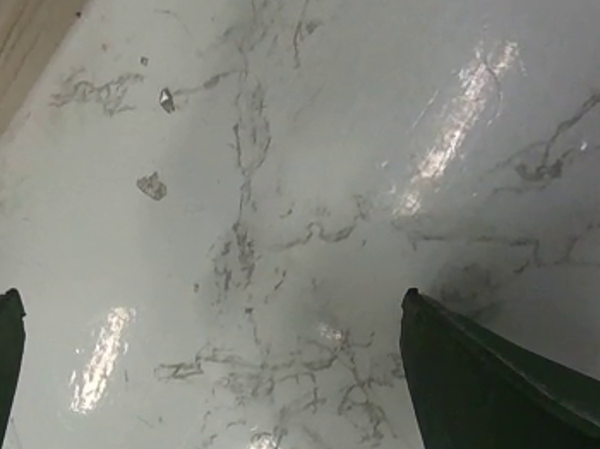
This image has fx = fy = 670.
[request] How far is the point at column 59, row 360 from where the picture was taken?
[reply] 8.7 in
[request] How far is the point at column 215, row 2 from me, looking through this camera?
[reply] 6.8 in
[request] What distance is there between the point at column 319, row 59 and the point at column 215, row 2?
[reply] 1.4 in
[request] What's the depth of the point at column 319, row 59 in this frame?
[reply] 6.4 in
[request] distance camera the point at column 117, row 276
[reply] 8.0 in
